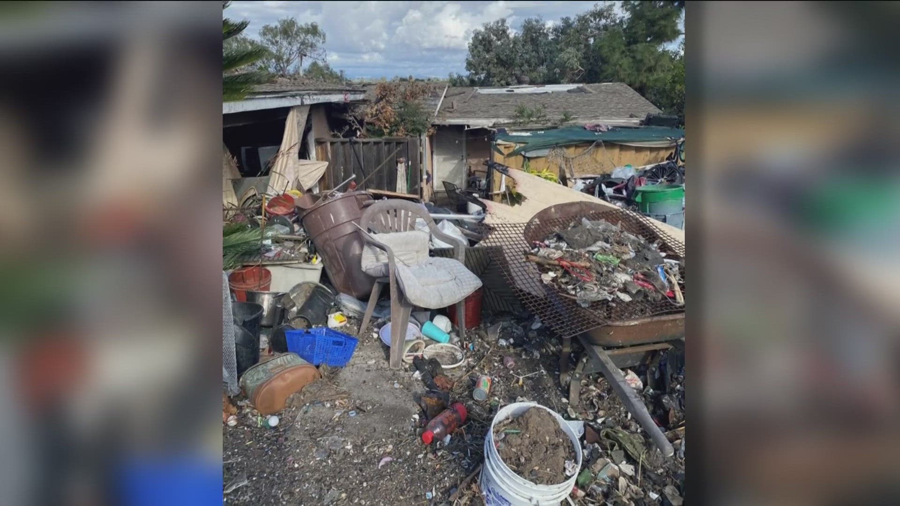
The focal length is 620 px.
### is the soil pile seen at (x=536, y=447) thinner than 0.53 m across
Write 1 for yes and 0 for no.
1

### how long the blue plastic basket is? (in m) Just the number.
0.35

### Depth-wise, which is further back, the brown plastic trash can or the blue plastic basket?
brown plastic trash can

